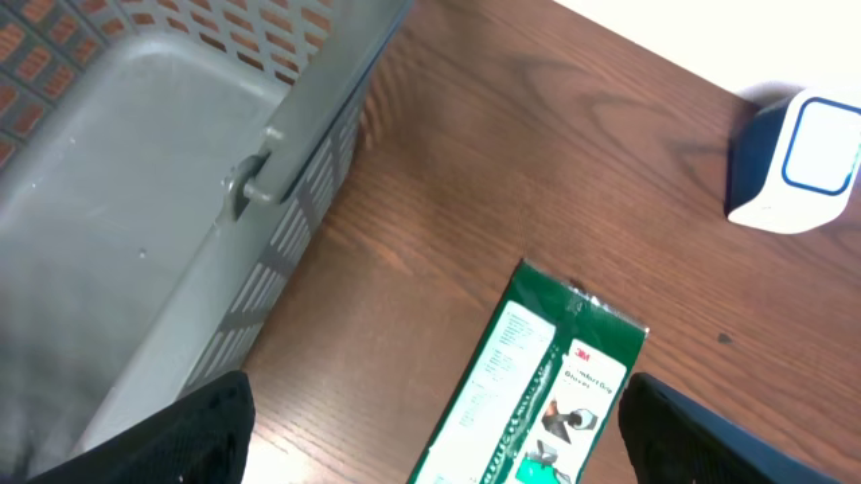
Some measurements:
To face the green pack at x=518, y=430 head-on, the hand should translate 75 millimetres to the right and 245 millimetres down.
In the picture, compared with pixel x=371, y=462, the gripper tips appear higher.
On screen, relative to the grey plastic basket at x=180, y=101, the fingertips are lower.
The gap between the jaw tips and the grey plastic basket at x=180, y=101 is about 396 millimetres.
